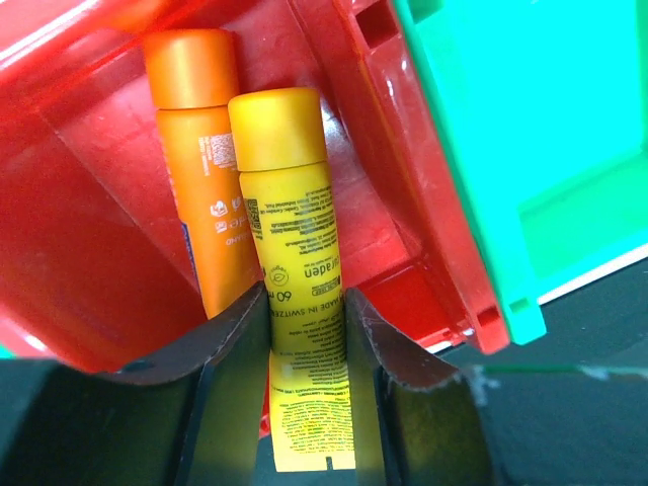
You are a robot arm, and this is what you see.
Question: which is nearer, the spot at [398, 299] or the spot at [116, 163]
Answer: spot at [116, 163]

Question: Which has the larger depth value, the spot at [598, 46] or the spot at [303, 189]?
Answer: spot at [598, 46]

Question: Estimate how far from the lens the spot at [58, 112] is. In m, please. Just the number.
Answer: 0.139

